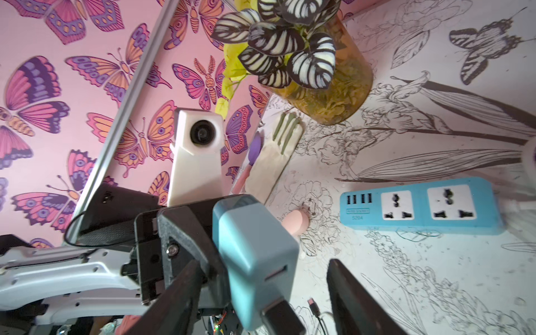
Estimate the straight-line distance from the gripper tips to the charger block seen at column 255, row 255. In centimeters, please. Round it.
about 2 centimeters
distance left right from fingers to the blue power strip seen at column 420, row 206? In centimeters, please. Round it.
right 18 centimeters
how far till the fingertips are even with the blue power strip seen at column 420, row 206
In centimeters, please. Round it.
about 11 centimeters
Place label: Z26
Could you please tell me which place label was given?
The place label given was Z26.
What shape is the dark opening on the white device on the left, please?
Round
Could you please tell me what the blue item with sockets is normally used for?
It is normally used to supply electricity to several devices at once.
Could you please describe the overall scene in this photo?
A robotic device with metal and black parts is working over a pale surface decorated with botanical and insect line drawings. A pale blue block is near the gripper, with a blue power strip and a striped-leaf plant in a container nearby. Pink material with colourful butterflies fills the left side.
